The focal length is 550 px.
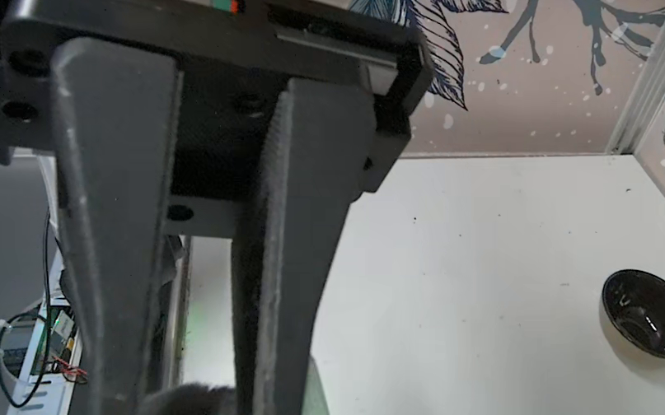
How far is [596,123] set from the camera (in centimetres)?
92.7

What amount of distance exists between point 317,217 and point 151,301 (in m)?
0.034

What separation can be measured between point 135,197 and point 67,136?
0.052 ft

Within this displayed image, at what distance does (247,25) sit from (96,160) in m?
0.042

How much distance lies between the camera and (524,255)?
72.1 cm

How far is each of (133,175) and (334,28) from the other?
6.2cm

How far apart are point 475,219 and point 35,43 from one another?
697 millimetres

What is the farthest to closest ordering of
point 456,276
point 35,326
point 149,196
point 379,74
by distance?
point 456,276 > point 35,326 > point 379,74 > point 149,196

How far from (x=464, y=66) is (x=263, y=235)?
0.770 m

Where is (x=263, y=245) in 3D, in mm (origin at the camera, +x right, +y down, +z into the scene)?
(-14, 7, 123)

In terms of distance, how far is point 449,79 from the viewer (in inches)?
33.20

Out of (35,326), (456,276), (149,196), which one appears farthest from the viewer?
(456,276)

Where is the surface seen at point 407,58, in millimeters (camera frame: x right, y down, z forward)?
(21, -39, 149)

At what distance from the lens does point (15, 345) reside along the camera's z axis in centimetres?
59.4

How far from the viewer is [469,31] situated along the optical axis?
2.589 feet

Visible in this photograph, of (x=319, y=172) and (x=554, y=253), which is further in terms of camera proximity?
(x=554, y=253)

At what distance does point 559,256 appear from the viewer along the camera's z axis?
2.371ft

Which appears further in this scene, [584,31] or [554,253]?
[584,31]

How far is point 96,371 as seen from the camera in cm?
10.3

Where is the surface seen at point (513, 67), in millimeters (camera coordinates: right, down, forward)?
(292, -210, 836)

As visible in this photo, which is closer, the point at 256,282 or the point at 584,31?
the point at 256,282

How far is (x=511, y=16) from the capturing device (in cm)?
77.7

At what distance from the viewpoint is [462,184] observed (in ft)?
2.653
